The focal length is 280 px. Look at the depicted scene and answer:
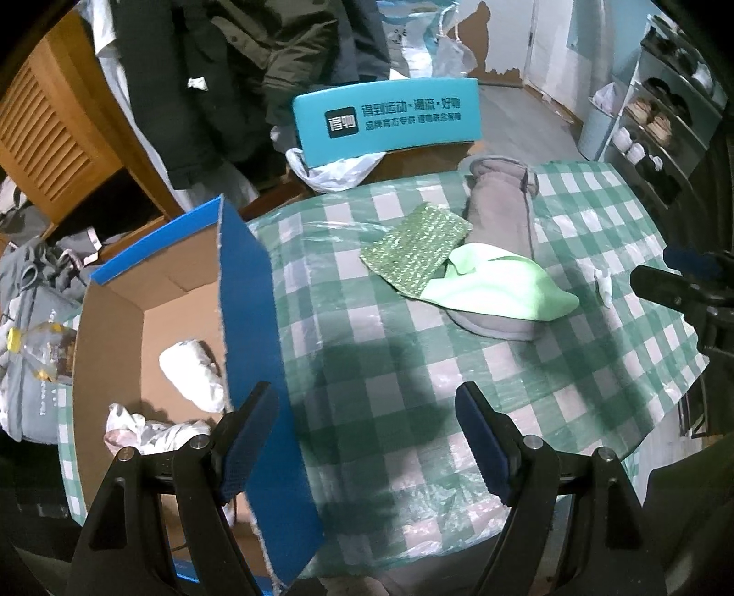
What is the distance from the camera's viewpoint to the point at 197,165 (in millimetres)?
412

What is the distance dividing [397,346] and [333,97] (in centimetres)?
39.5

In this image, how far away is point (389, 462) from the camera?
212 mm

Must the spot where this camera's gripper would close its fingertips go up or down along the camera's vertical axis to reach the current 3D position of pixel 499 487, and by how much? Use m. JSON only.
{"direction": "down", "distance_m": 0.017}

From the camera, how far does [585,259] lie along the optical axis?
285 millimetres

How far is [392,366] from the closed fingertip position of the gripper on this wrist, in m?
0.124

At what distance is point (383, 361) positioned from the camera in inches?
9.93

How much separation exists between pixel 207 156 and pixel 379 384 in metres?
0.509

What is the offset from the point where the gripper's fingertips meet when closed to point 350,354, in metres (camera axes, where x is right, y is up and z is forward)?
(-0.014, -0.007, 0.123)

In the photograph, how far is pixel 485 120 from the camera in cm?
99.3

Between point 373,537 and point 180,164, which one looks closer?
point 373,537

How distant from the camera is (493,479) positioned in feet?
0.221

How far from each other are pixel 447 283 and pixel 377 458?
17.1 centimetres

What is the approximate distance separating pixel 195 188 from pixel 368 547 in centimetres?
75.3

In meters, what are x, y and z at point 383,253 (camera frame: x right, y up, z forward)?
(0.019, 0.057, 0.285)

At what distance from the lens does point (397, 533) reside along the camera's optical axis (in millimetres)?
180

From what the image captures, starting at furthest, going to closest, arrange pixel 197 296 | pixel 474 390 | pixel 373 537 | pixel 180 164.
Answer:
pixel 180 164
pixel 197 296
pixel 373 537
pixel 474 390

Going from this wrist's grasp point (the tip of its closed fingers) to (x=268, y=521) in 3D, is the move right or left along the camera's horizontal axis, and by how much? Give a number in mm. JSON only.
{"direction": "left", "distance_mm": 56}

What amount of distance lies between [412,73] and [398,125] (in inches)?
4.80

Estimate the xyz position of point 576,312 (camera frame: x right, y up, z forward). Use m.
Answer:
(0.246, -0.005, 0.261)

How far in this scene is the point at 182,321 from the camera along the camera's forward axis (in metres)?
0.296

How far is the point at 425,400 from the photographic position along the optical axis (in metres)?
0.238

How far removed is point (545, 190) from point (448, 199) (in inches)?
6.27

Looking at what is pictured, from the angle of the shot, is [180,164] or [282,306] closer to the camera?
[282,306]

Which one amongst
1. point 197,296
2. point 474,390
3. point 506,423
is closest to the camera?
point 506,423

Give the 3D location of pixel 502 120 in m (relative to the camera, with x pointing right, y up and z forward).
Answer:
(0.649, 0.894, 0.995)

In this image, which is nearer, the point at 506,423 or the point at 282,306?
the point at 506,423
